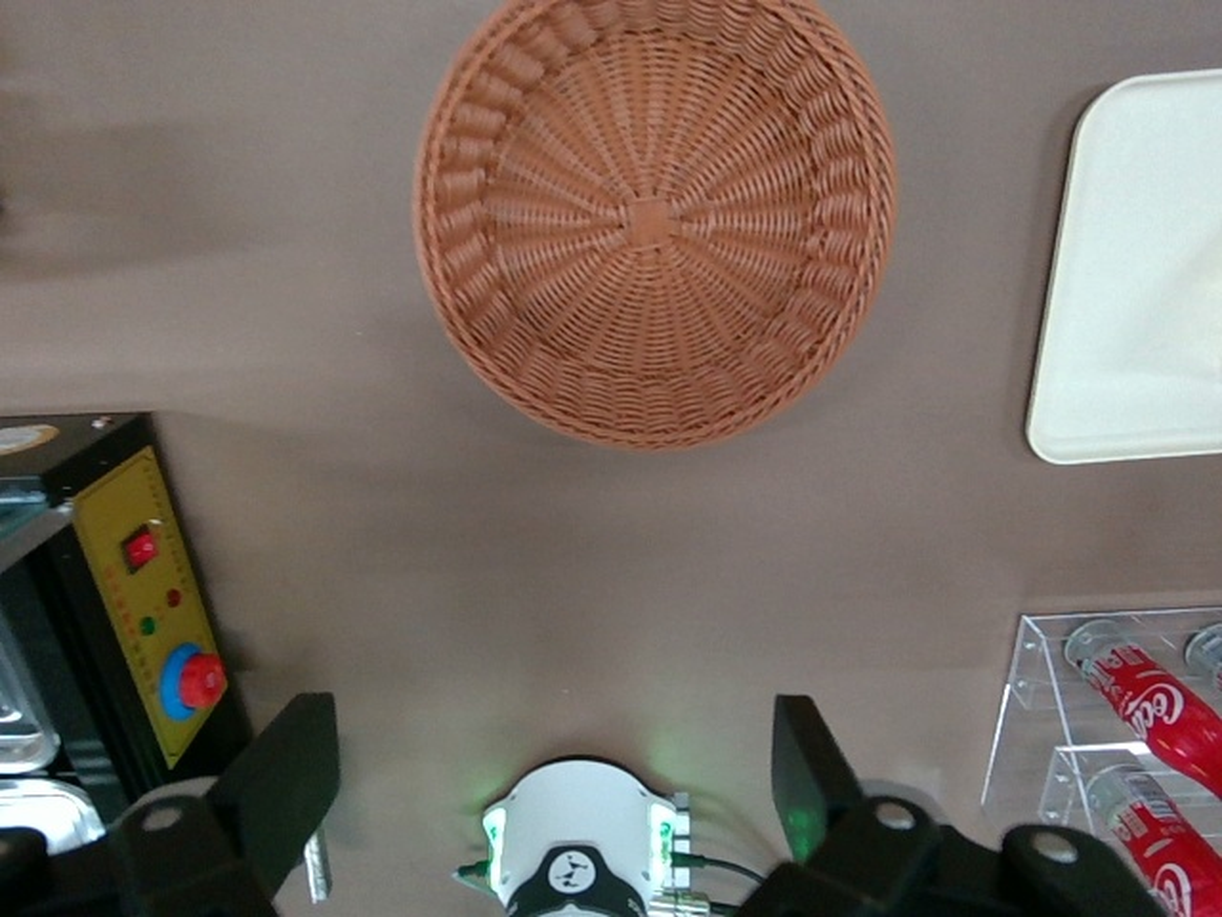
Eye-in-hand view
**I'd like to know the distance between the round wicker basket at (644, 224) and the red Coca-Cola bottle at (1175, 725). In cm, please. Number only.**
51.3

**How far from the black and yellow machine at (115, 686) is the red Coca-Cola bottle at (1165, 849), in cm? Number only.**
74.8

